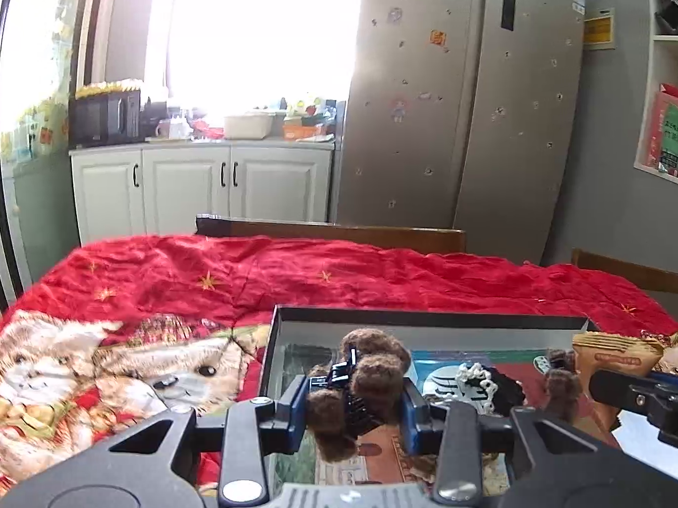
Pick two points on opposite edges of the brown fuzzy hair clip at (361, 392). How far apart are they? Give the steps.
Physical span ≈ 5.8 cm
Opposite edges: (322, 456), (396, 339)
Span in pixels = sqrt((396 - 322)^2 + (456 - 339)^2) = 138 px
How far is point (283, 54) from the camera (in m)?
1.663
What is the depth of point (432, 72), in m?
1.079
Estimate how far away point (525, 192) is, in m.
1.311
